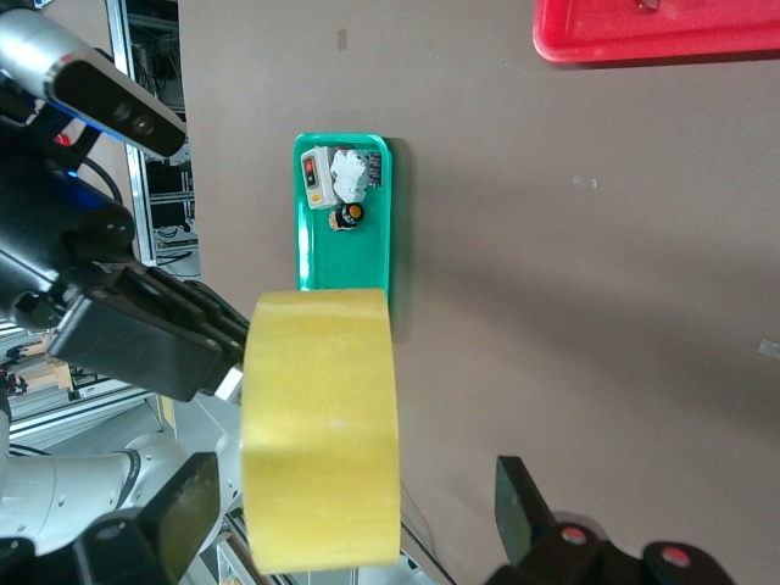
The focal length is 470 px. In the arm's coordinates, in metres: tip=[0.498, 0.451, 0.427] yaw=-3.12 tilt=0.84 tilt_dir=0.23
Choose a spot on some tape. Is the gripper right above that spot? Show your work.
Tape: pixel (324, 427)
Where the gripper would land: (362, 466)
Gap right in the image: about -0.003 m
Gap up in the image: about 0.019 m
Image right, in the arm's axes = (cos(yaw), sin(yaw)) = (cos(-3.12), sin(-3.12)) = (-1.000, -0.022)
Image up, in the arm's axes = (-sin(yaw), cos(yaw)) = (0.022, -1.000)
Move = gap right * image right + gap up * image up = -0.003 * (-1.000, -0.022) + 0.019 * (0.022, -1.000) = (0.003, -0.019) m
Goal = tip + move = (0.498, 0.451) + (0.003, -0.019) = (0.501, 0.432) m
Length of the move = sqrt(0.003^2 + (-0.019)^2) = 0.019 m
Lined up (within 0.02 m)? 0.019 < 0.02, so yes
